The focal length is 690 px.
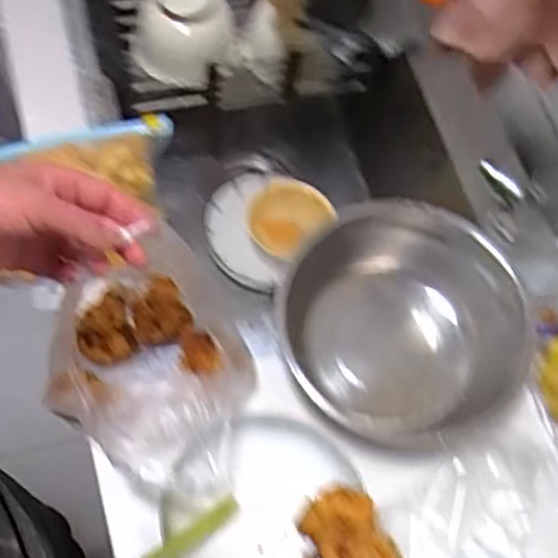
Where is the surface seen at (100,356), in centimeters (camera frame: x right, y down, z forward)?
(-16.3, 7.2, 60.8)

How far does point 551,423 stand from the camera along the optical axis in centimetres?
64.7

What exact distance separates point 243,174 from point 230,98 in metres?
0.131

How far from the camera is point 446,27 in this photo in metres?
0.627

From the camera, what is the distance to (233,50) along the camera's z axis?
33.40 inches

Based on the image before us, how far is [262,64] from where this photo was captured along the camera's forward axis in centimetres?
84.9

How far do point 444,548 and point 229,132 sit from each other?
1.864 feet

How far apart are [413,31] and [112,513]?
23.86 inches

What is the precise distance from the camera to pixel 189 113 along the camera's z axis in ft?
2.911

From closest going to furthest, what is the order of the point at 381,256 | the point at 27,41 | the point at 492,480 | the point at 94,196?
the point at 94,196 → the point at 492,480 → the point at 381,256 → the point at 27,41

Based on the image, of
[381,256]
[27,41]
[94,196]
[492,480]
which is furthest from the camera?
[27,41]

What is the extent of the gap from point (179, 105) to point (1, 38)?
224mm

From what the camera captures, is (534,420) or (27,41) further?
(27,41)

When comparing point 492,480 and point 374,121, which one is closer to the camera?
point 492,480

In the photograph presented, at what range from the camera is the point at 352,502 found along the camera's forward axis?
30.9cm

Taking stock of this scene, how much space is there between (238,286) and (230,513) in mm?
373

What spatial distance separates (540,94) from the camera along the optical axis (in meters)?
0.673

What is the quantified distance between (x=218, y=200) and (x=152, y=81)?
162mm

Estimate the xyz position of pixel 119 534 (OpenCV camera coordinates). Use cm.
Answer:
(-14.5, 23.3, 58.3)

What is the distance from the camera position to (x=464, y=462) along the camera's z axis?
24.44 inches

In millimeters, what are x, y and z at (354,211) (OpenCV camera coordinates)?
(69, -59, 688)

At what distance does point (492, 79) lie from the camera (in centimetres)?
67.1
